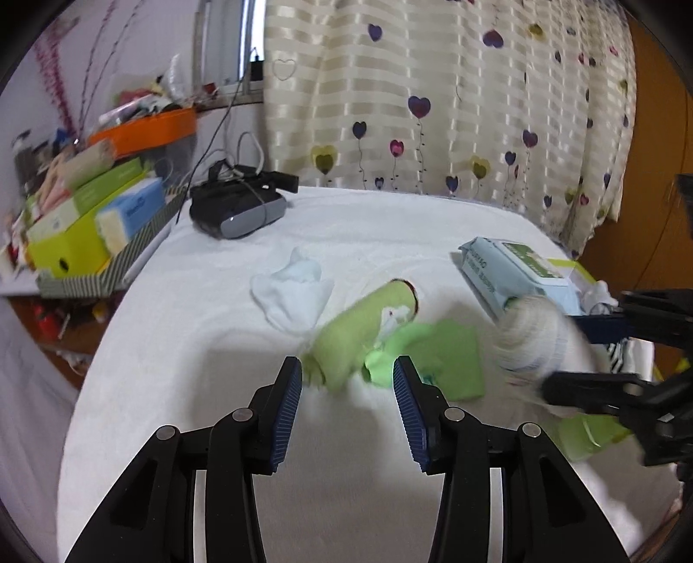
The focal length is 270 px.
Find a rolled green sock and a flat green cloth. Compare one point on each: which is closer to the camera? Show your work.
Rolled green sock: pixel (360, 333), depth ≈ 18.0 cm
Flat green cloth: pixel (450, 359), depth ≈ 21.9 cm
Compare the depths: 18.0 < 21.9
Closer to the camera: rolled green sock
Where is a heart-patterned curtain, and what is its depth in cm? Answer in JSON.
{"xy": [433, 108], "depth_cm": 54.5}
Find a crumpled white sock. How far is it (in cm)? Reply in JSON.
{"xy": [294, 295], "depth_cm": 21.9}
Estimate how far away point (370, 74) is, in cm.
46.8
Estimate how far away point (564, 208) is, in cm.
75.6
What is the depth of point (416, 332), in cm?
24.4
